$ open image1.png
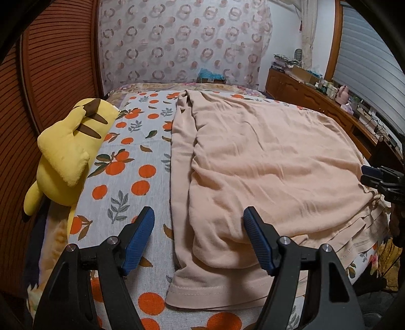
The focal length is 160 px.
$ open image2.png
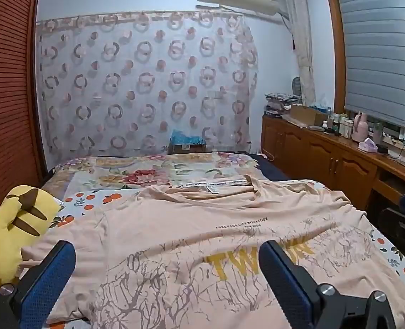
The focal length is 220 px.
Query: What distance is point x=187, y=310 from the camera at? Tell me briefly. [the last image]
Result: Roughly 204 millimetres from the viewpoint.
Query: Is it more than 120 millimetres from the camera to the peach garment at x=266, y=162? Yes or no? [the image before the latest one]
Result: Yes
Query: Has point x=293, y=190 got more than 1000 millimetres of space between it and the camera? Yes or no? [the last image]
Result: No
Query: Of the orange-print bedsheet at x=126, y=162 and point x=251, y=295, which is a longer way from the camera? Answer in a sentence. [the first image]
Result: It's the orange-print bedsheet at x=126, y=162.
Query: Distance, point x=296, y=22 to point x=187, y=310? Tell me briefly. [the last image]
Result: roughly 2524 millimetres
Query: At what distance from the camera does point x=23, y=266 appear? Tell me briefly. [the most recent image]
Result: About 211 millimetres from the camera.
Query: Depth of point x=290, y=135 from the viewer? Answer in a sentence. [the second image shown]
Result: It's about 1942 millimetres away.
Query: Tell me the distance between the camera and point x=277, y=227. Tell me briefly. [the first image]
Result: Roughly 113 millimetres.
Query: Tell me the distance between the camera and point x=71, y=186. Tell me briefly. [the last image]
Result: About 951 millimetres.
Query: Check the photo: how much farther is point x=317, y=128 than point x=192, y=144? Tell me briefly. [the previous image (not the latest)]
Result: by 93 millimetres
